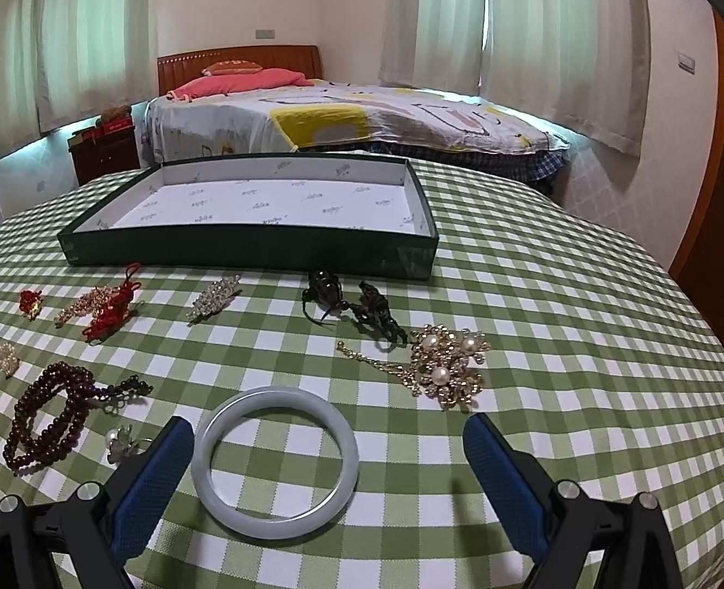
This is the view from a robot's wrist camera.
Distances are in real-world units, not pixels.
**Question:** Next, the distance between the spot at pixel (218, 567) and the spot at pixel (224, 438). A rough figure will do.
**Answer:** It comes to 6cm.

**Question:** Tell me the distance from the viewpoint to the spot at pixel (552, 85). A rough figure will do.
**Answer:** The spot at pixel (552, 85) sits about 115cm away.

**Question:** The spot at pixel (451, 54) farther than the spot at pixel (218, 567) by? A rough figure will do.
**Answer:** It's 140cm deeper.

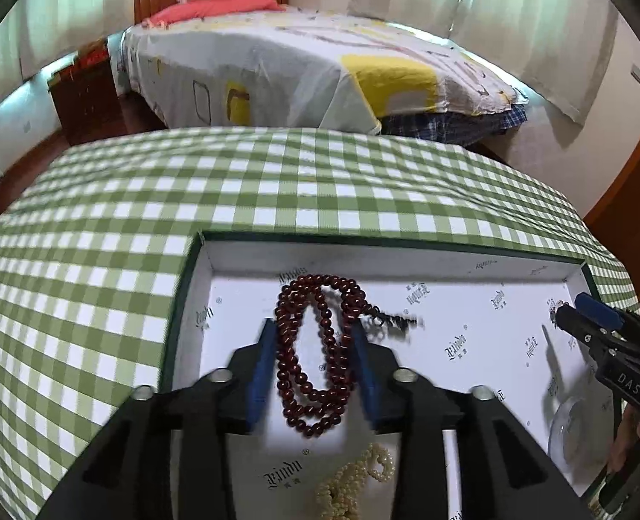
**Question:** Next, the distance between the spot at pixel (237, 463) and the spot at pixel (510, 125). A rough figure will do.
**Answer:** It comes to 146cm.

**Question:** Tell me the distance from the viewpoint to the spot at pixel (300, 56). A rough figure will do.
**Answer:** The spot at pixel (300, 56) sits about 26cm away.

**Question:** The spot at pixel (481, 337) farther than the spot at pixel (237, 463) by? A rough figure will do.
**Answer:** It's 5cm deeper.

